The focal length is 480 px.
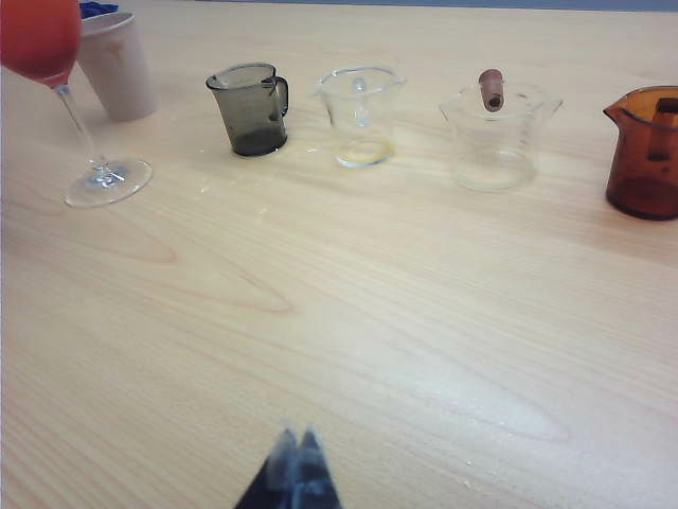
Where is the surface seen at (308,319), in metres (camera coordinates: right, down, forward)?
(-0.020, 0.037, 0.270)

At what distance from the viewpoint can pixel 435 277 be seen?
0.928 feet

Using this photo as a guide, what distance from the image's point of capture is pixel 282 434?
0.219m

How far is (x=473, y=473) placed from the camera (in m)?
0.195

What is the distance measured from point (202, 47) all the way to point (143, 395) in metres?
0.595

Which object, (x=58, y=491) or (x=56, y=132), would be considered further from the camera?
(x=56, y=132)

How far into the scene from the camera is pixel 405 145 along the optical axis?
406 mm

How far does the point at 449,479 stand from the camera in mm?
195

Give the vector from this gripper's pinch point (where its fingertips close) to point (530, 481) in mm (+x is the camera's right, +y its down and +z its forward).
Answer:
(82, 53, 94)

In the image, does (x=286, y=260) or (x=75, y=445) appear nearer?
(x=75, y=445)

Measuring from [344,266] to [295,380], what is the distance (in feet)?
0.277

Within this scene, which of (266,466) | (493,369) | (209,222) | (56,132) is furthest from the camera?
(56,132)

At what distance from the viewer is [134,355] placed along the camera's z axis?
10.49 inches

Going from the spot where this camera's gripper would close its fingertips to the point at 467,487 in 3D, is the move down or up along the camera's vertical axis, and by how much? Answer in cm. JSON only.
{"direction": "down", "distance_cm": 5.6}

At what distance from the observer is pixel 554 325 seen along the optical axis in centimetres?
24.6

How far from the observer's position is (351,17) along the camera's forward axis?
718mm

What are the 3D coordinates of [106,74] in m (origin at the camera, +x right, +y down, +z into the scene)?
(-0.239, -0.179, 0.486)

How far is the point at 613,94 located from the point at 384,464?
1.268ft

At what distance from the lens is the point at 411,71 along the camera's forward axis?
528 millimetres

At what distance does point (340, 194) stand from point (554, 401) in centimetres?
20.8

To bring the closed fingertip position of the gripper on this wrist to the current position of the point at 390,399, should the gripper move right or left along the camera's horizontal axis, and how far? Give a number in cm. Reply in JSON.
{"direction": "right", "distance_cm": 3.0}

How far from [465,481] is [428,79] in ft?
1.371

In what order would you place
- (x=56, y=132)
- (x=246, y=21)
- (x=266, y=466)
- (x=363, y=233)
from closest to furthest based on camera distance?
(x=266, y=466) → (x=363, y=233) → (x=56, y=132) → (x=246, y=21)

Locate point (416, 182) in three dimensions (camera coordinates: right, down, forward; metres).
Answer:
(0.054, -0.053, 0.362)

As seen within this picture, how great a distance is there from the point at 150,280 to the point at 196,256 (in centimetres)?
3.3

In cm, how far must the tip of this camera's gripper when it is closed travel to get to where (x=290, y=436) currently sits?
13.1
